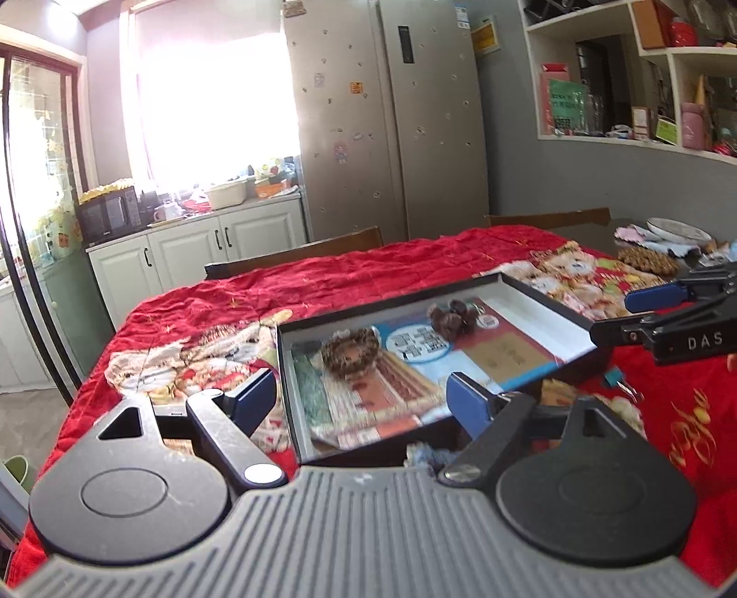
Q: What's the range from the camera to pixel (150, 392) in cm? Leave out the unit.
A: 35.0
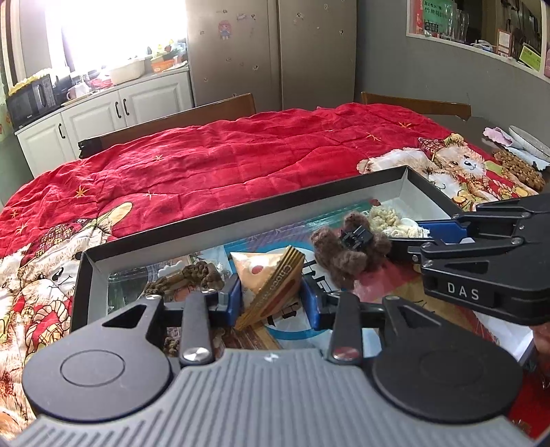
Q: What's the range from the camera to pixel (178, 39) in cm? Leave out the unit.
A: 134.9
